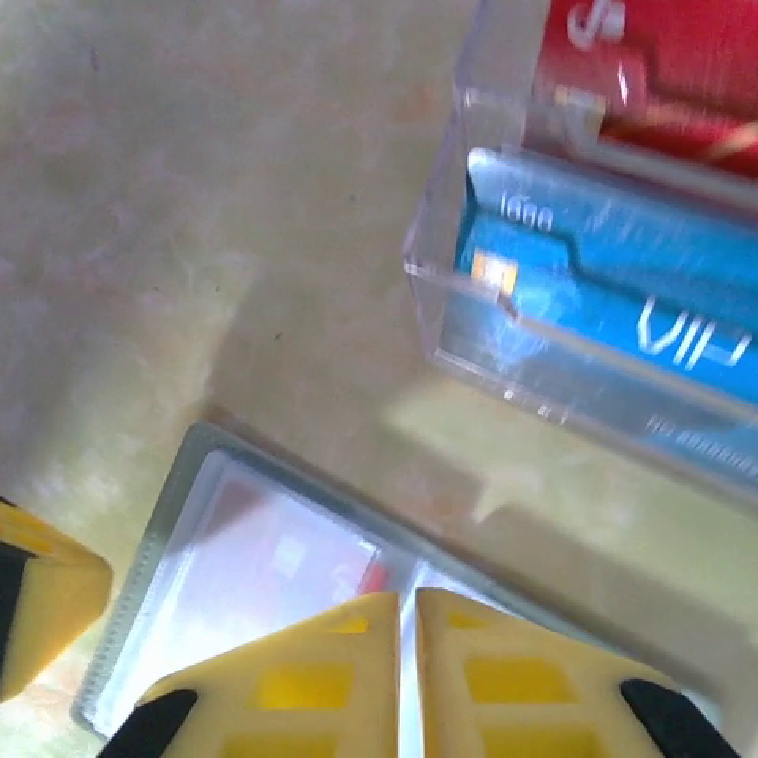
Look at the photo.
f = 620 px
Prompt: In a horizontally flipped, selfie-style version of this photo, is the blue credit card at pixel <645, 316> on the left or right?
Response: left

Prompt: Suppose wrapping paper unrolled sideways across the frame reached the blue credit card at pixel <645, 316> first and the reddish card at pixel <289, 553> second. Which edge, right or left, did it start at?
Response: right

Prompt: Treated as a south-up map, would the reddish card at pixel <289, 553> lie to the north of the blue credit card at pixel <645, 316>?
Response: yes

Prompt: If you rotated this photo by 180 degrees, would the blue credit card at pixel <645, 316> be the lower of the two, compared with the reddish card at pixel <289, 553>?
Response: yes

